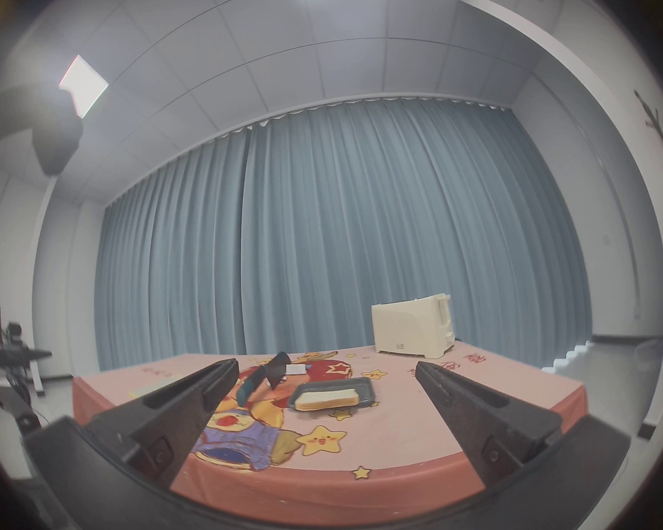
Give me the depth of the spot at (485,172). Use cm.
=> 125.7 cm from the camera.
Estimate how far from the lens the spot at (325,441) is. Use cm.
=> Roughly 18.5 cm from the viewpoint.
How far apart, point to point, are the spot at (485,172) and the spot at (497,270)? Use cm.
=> Somewhere around 85.8 cm.
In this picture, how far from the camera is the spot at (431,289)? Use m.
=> Somewhere near 1.168 m.
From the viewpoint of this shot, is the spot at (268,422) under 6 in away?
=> Nope
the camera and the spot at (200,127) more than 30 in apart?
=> Yep
